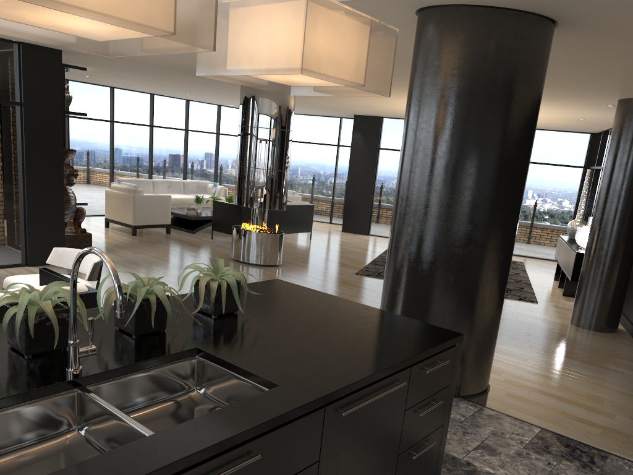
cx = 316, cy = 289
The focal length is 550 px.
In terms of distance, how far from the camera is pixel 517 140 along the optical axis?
3.49m

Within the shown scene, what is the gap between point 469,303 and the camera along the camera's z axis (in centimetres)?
370

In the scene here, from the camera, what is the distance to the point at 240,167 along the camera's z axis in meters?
8.36

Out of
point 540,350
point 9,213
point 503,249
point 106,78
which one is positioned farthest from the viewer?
point 106,78

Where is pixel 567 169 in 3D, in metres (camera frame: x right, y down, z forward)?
(5.31, -2.54, 11.55)

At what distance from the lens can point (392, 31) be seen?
2.10 meters

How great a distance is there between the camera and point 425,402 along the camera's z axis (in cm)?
232

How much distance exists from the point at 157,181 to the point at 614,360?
402 inches

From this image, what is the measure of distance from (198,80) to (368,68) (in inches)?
292

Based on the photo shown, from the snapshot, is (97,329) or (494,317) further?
(494,317)

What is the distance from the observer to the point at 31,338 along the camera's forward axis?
176 cm

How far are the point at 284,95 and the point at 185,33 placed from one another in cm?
685

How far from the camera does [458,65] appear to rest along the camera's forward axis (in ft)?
10.9

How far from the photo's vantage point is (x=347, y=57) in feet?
6.35

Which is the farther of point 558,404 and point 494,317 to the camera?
point 558,404

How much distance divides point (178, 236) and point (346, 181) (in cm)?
546

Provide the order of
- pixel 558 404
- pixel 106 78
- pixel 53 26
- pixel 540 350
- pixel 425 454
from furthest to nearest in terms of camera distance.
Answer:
pixel 106 78 > pixel 540 350 > pixel 558 404 > pixel 425 454 > pixel 53 26

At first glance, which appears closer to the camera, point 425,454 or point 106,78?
point 425,454

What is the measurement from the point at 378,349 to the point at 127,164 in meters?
11.5

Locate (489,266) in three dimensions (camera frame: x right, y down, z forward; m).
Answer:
(1.16, -0.15, 3.67)

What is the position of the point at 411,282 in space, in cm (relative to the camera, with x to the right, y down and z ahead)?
(64, -5, 371)

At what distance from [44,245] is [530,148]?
20.3 feet

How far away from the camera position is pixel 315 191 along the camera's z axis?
1459 centimetres
